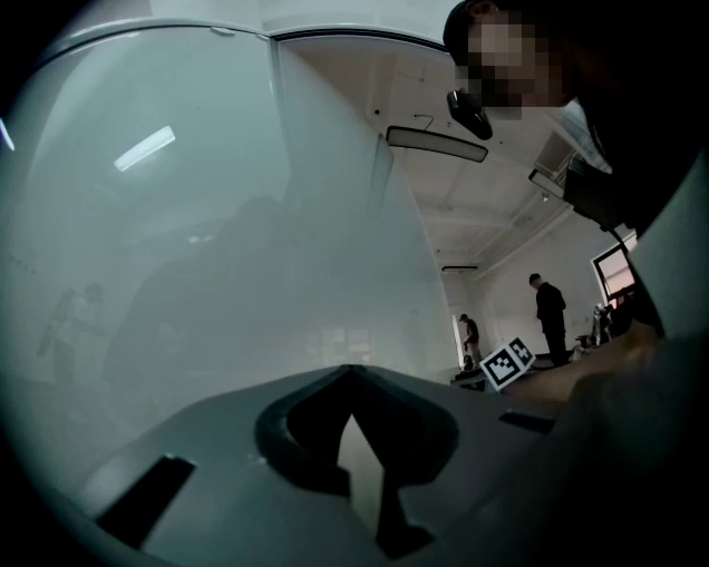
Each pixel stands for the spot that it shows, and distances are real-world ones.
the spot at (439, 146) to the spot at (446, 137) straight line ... 0.11 m
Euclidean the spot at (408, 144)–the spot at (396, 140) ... 0.13 m
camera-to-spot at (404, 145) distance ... 1.34 m
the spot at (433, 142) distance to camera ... 1.26 m
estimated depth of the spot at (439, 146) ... 1.29 m
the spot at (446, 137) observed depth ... 1.20 m
